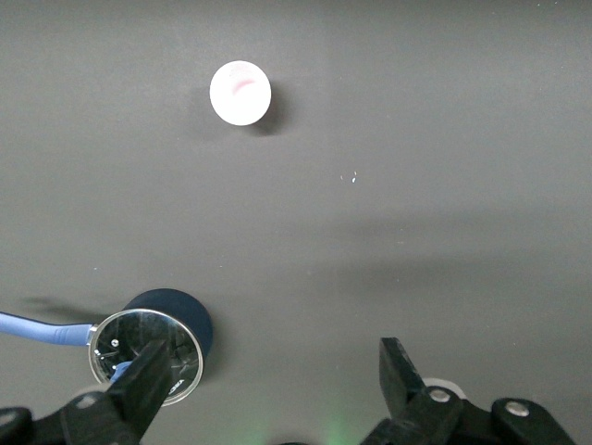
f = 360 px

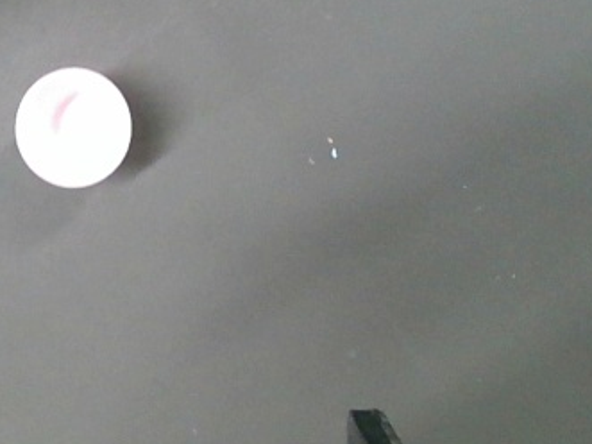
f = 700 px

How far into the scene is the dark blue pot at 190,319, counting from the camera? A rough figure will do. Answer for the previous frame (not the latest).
about 56 centimetres
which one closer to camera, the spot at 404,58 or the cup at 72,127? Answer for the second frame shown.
the cup at 72,127
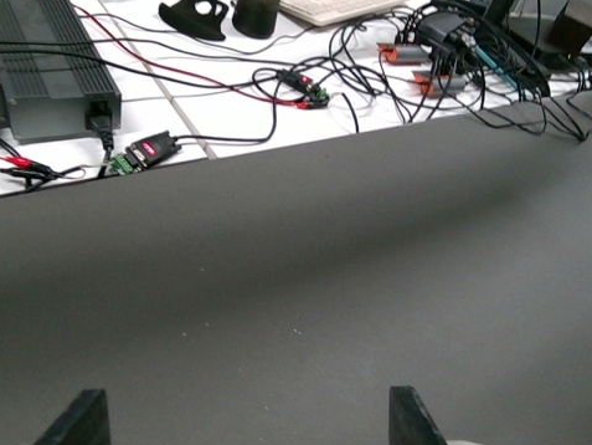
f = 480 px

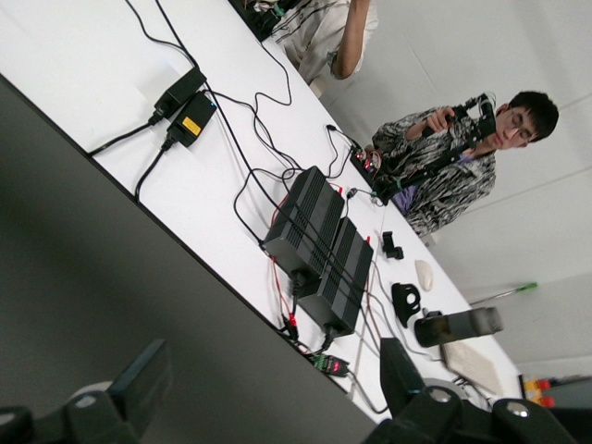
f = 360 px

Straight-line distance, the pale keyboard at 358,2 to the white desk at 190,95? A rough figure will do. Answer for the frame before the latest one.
about 58 centimetres
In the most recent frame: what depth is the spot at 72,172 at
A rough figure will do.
about 45 centimetres
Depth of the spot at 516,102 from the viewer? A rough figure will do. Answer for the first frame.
about 52 centimetres
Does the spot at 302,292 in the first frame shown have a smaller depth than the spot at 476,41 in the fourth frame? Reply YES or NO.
YES
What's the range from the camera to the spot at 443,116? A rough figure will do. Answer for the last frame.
about 120 centimetres
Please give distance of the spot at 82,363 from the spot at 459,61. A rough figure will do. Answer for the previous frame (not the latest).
about 87 centimetres
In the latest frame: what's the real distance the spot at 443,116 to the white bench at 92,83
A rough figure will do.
about 105 centimetres
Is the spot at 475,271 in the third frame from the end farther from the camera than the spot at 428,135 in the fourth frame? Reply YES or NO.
NO
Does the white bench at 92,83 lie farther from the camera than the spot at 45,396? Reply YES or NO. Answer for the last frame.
YES
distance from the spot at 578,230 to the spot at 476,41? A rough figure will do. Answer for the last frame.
about 131 centimetres
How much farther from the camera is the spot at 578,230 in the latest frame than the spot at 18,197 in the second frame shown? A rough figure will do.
166 centimetres
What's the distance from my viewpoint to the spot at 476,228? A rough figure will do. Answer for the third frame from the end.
about 59 centimetres
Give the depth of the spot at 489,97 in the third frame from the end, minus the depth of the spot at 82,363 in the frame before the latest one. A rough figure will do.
20 centimetres
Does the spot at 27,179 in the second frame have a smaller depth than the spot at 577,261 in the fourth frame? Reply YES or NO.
YES
